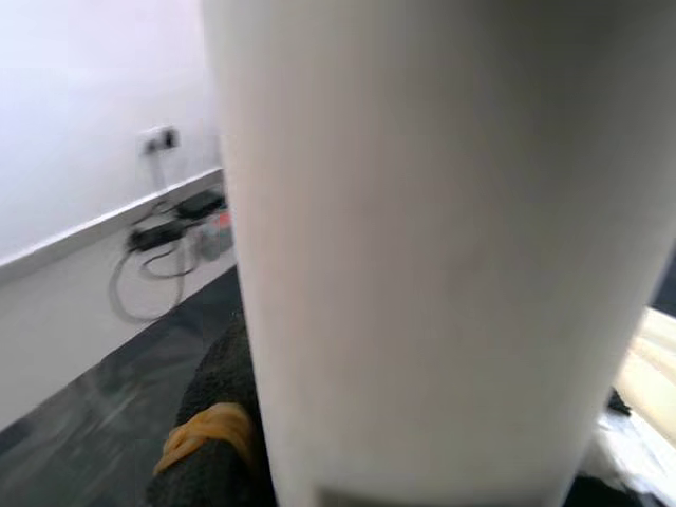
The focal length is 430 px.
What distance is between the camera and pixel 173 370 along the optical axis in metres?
0.280

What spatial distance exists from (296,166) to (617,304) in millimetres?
41

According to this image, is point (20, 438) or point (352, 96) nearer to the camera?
point (352, 96)

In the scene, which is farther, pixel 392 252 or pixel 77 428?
pixel 77 428

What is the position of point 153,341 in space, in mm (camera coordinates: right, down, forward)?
(-130, 64, 299)

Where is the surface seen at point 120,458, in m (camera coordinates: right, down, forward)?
(-0.118, 0.113, 0.230)

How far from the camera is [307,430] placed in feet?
0.188

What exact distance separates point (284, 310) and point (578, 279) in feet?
0.117

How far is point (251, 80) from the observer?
0.175 feet

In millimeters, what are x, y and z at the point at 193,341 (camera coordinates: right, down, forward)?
(-103, 65, 302)

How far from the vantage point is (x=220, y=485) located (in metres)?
0.061

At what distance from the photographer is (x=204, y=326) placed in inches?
12.37

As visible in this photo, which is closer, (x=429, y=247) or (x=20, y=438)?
(x=429, y=247)

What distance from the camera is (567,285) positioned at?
0.048 metres

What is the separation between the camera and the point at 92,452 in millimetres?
231

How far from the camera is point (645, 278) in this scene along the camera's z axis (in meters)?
0.051

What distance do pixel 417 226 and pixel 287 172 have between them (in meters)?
0.018

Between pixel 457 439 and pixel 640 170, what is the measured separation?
37mm

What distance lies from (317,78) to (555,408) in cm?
4.8

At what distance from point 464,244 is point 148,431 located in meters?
0.253

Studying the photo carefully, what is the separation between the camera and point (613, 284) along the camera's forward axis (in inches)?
1.91
